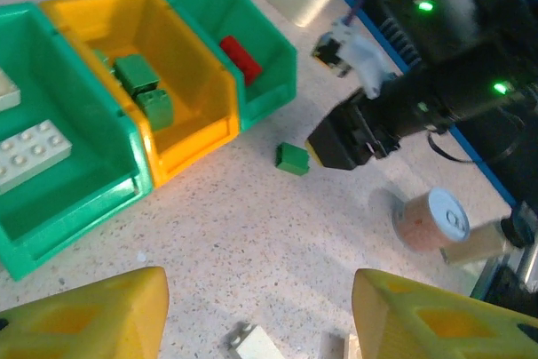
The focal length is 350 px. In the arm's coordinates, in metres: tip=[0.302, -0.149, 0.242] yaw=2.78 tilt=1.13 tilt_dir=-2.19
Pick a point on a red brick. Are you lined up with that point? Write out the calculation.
Red brick: at (239, 56)
Going straight down, the gripper lands at: (117, 352)
Offset right in the image ≈ 0.071 m
Offset up in the image ≈ 0.342 m
Image right, in the arm's axes = (cos(yaw), sin(yaw)) = (cos(2.78), sin(2.78)) = (-0.935, 0.354)
Image up, in the arm's axes = (-sin(yaw), cos(yaw)) = (-0.354, -0.935)
Move = offset right × image right + offset up × image up = 0.071 × (-0.935, 0.354) + 0.342 × (-0.354, -0.935) = (-0.187, -0.295) m
New position = tip + move = (0.302, -0.149) + (-0.187, -0.295) = (0.115, -0.444) m
Distance to move = √((-0.187)² + (-0.295)²) = 0.349 m
Lined up (within 0.02 m)? 0.349 ≥ 0.02, so no
